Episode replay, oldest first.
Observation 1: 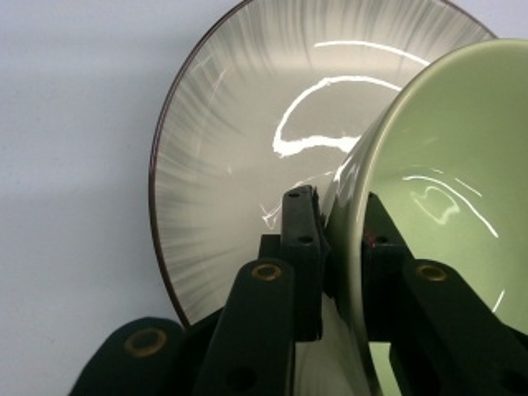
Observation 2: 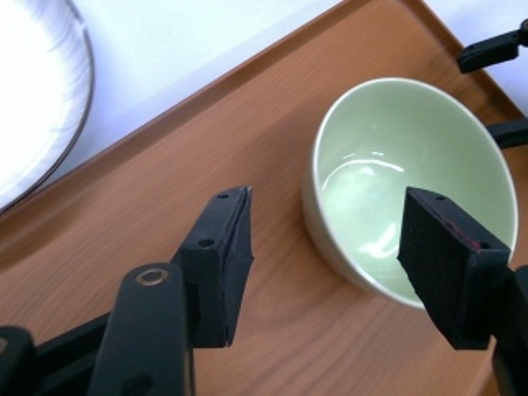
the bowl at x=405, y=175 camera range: 9 inches
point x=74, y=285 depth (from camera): 7 inches
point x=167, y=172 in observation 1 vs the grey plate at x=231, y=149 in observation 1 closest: Point x=167, y=172 in observation 1
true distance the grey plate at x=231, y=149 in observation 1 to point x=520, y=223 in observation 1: 4 inches
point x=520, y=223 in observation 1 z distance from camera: 5 inches
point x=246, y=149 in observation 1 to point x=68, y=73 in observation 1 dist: 3 inches
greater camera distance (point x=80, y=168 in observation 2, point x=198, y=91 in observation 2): Point x=198, y=91 in observation 2
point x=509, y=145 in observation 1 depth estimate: 4 inches
